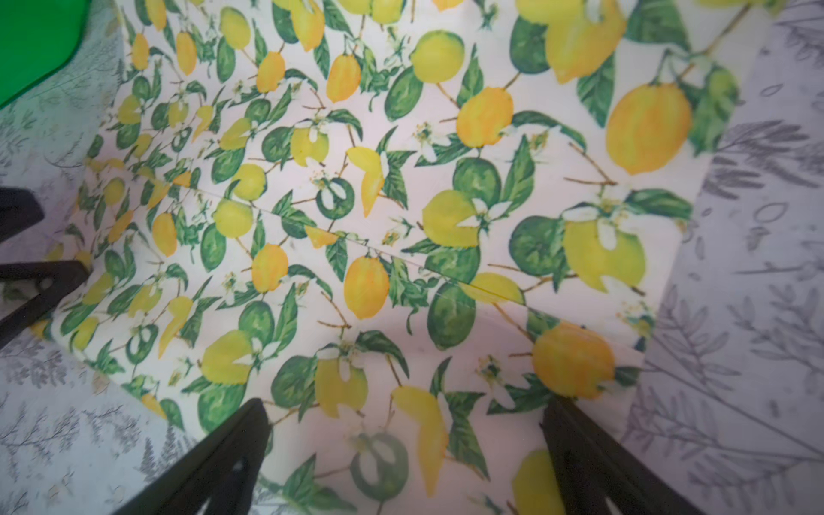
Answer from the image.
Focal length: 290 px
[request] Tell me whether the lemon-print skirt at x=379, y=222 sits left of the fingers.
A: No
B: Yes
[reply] B
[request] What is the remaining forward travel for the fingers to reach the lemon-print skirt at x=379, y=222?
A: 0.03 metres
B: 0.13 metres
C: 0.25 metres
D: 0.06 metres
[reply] D
